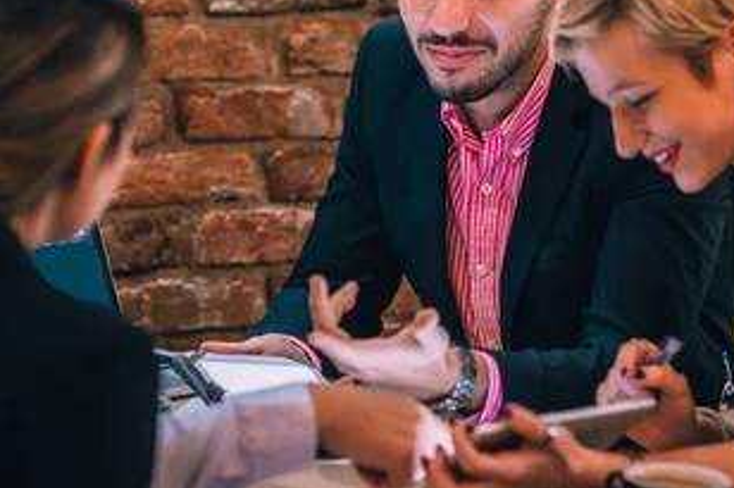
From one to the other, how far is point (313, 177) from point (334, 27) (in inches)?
10.1

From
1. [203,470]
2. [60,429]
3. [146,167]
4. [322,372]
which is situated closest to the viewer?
[60,429]

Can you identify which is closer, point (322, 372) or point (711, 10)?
point (711, 10)

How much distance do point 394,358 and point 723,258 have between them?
0.78 metres

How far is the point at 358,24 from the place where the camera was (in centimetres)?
317

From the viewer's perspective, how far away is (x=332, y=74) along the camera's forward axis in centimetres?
317

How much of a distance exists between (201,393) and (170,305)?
1.06 m

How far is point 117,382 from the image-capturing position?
1221 mm

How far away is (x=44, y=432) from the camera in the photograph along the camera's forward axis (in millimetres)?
1198

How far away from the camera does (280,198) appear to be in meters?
3.17

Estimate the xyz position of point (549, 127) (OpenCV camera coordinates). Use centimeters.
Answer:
(25, -16, 253)

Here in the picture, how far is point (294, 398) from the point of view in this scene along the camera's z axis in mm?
1603

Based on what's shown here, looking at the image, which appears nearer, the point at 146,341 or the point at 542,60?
the point at 146,341

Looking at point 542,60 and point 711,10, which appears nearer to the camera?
point 711,10

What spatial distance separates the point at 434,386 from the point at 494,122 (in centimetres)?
67

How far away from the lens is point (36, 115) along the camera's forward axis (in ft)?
4.18

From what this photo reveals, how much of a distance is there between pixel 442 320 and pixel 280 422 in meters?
1.06

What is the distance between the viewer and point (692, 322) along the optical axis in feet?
8.00

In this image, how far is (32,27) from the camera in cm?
128

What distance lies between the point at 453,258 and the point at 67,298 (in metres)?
1.39

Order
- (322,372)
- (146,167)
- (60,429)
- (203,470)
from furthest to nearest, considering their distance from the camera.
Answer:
(146,167)
(322,372)
(203,470)
(60,429)

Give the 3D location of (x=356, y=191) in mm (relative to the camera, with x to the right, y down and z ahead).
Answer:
(-15, -76, 2711)

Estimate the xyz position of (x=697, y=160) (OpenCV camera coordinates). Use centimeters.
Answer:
(33, -8, 186)
